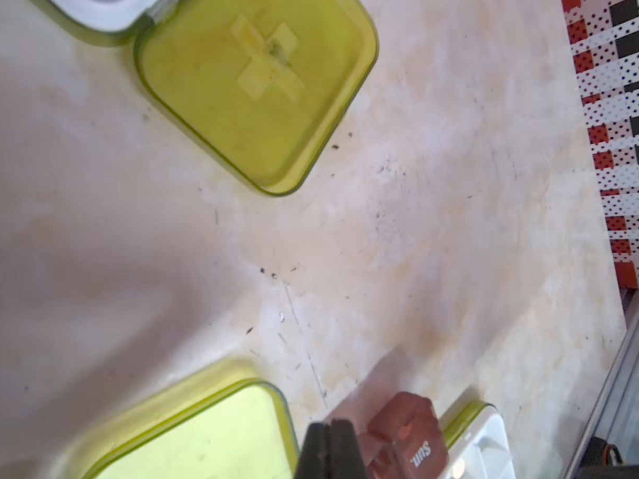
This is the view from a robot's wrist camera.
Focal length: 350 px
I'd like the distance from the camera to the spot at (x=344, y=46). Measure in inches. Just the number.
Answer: 6.3
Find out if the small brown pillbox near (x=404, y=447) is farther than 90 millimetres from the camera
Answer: yes
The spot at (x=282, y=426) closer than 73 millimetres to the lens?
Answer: no
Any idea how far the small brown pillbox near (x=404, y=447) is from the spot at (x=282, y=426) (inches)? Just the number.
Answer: 2.2
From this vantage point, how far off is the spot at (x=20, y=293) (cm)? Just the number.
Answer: 10.1
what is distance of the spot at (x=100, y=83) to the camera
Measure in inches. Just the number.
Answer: 4.4
